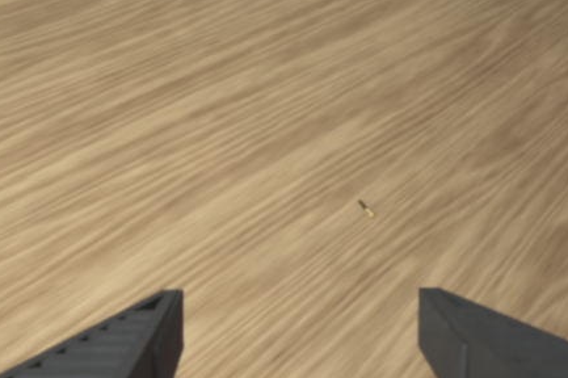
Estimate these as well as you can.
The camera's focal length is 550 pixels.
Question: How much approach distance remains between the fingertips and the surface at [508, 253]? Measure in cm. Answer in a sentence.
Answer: Depth-wise, along the approach, the surface at [508, 253] lies in front of the fingers by 24.2 cm.

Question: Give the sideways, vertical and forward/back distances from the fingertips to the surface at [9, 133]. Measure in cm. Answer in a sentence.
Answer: Getting the fingertips onto the surface at [9, 133] requires moving 20.6 cm left, 3.4 cm up and 26.6 cm forward.

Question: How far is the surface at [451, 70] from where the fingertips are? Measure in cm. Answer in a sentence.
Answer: From the fingertips, the distance to the surface at [451, 70] comes to 44.5 cm.

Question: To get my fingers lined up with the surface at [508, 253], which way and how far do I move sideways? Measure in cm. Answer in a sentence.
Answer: The lateral shift required before the jaws line up with the surface at [508, 253] is 16.9 cm right.

